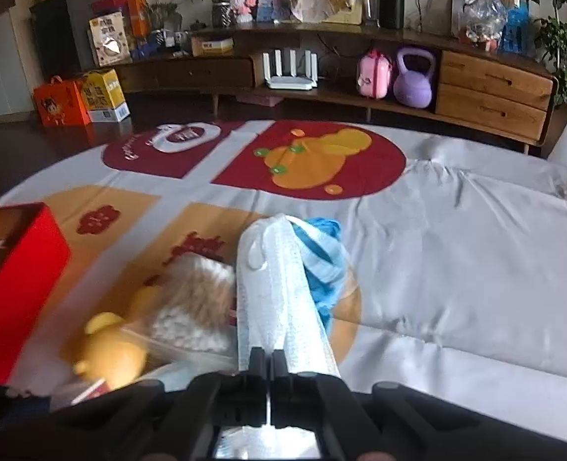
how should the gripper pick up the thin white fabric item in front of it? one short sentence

Pinch a raised fold gently and lift slowly so the thin fabric doesn't snag or tear.

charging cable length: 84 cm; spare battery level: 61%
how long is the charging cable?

The charging cable is 84 cm long.

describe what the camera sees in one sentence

A dark gripper points at a pale printed cover with white and blue fabric items, a clear plastic bag and a yellow toy on it, with a long wooden cabinet in the background.

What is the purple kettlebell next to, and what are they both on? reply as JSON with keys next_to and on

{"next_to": "pink bag-like item", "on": "lower shelf of the wooden cabinet"}

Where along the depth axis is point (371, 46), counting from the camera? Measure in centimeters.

The range from the camera to point (371, 46) is 155.3 cm.

